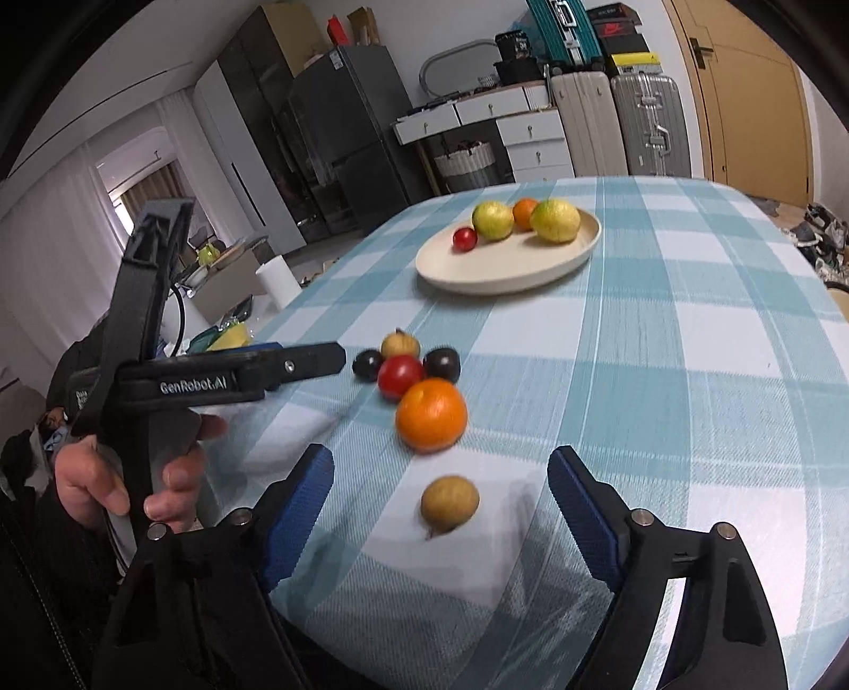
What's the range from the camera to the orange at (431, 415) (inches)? Its depth is about 6.5 in.
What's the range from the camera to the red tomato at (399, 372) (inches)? Its depth is about 8.1 in.
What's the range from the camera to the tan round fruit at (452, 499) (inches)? Its depth is about 5.3 in.
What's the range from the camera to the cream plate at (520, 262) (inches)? Its depth is about 12.1 in.
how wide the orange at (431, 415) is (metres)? I'd put it at 0.040 m.
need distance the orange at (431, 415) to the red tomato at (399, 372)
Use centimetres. That's roughly 5.1 cm.
